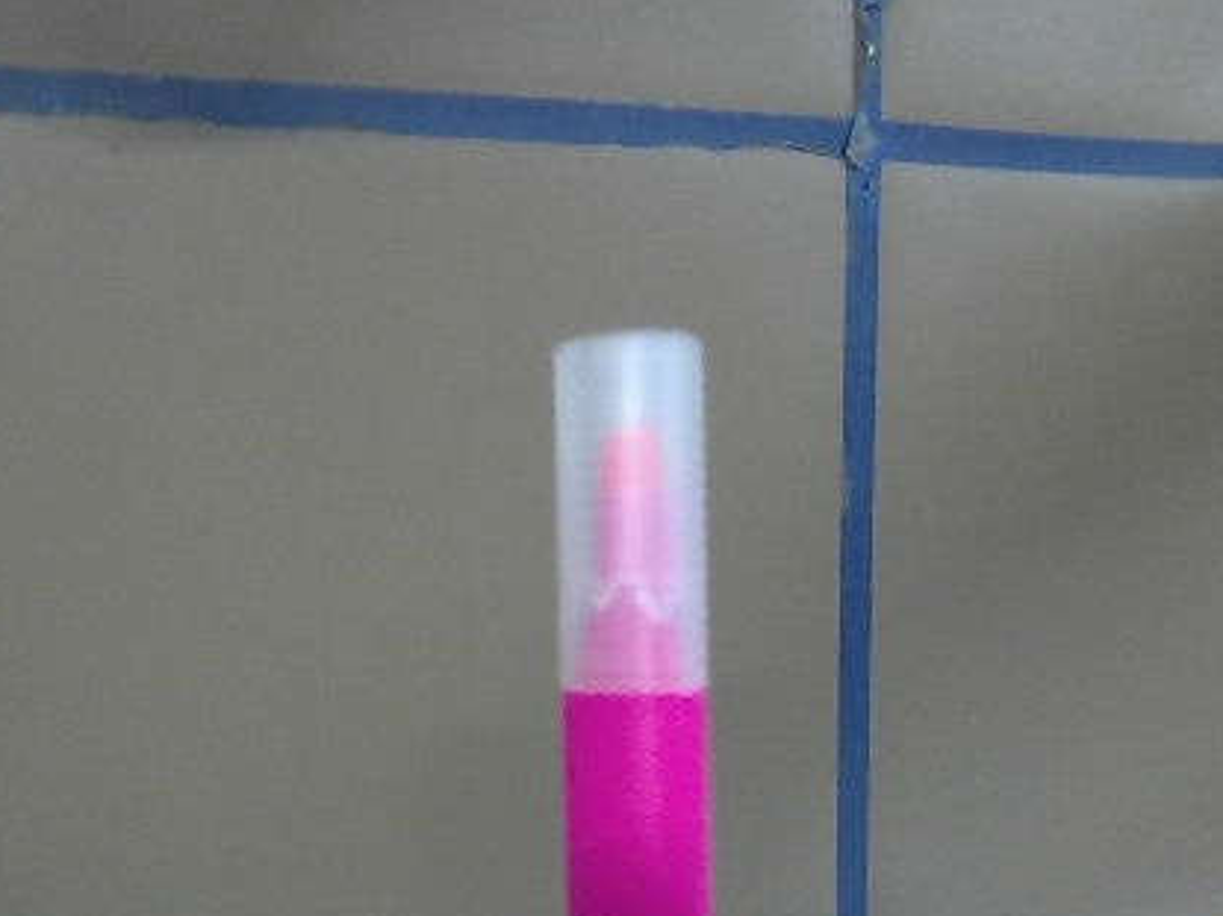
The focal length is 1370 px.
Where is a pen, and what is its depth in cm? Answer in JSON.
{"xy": [629, 387], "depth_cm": 14.1}
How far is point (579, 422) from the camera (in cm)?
14.1
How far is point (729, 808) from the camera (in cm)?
36.5
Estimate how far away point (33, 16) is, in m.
0.280
